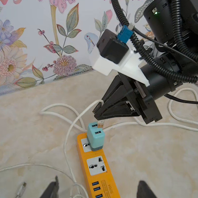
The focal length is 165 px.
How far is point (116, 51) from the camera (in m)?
0.201
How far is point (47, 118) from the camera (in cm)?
45.6
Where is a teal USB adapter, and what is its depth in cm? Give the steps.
Location: (95, 138)
Edge pixels: (92, 123), (99, 149)
Size in the image = sqrt((99 - 92)^2 + (149 - 123)^2) = 27 px
Physical size: about 5.5 cm
Distance = focal length * physical size / size in the image = 165 * 5.5 / 27 = 33.6 cm
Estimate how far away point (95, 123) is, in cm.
35.8
